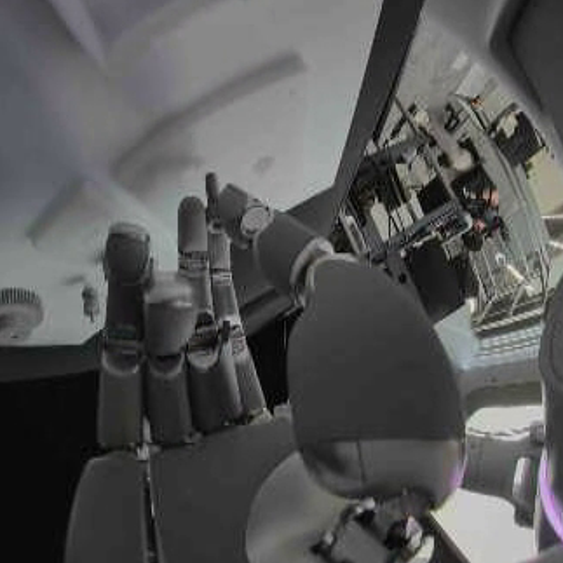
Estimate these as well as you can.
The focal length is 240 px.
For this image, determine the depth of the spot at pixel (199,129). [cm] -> 10.9 cm
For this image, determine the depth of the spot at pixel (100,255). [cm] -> 14.8 cm
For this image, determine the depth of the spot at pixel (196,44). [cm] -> 7.4 cm
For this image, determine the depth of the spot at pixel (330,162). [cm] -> 21.8 cm
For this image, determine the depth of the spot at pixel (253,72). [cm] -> 9.8 cm
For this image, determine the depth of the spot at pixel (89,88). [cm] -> 6.2 cm
